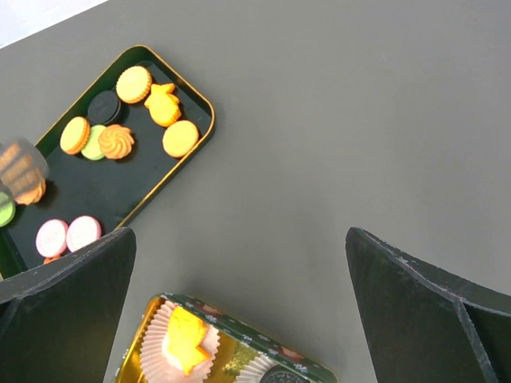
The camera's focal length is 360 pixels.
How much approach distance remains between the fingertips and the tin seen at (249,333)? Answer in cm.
Around 1.6cm.
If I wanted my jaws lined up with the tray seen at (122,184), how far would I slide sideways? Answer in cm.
Left: 14.4cm.
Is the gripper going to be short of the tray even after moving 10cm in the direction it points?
Yep.
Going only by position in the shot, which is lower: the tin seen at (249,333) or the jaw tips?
The tin seen at (249,333).
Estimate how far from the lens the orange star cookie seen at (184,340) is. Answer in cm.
Around 31.9cm.
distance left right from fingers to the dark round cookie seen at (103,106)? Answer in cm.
Left: 17.9cm.
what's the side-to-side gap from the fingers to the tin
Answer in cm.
Right: 0.4cm.
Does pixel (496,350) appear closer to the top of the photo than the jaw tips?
Nope.
